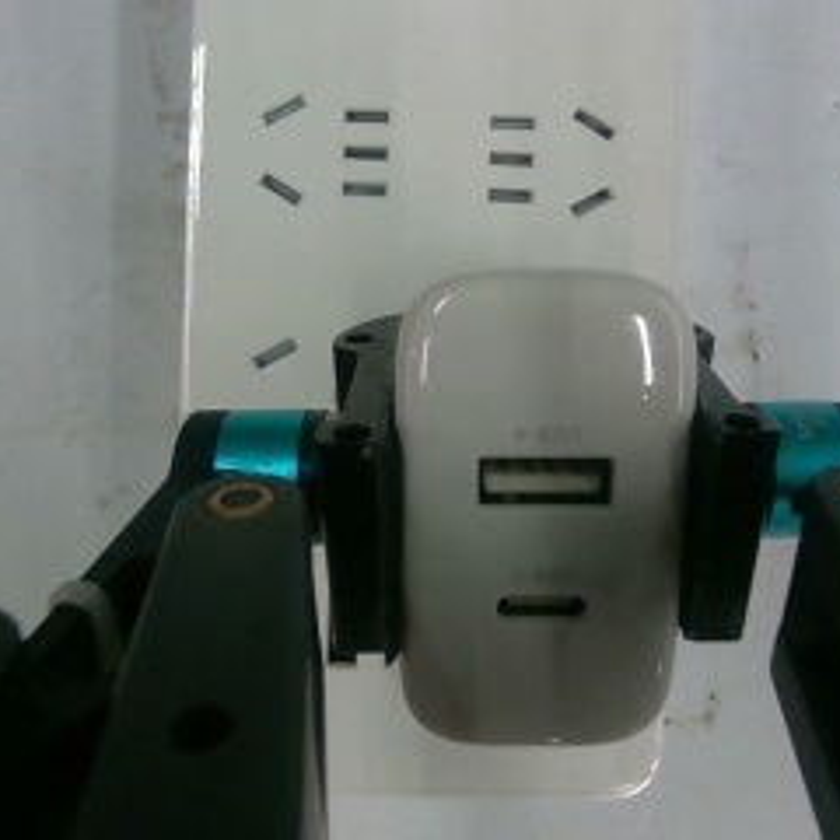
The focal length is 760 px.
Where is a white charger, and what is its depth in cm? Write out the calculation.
Location: (544, 362)
Edges: (546, 271), (546, 740)
Size in the image = 740 - 271 = 469 px
True size ≈ 5.9 cm
Depth = focal length * true size / size in the image = 760 * 5.9 / 469 = 9.6 cm
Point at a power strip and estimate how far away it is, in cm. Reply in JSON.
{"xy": [435, 138], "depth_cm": 13.1}
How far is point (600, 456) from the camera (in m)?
0.089
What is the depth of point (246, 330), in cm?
13.1
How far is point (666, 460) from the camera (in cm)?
9.0
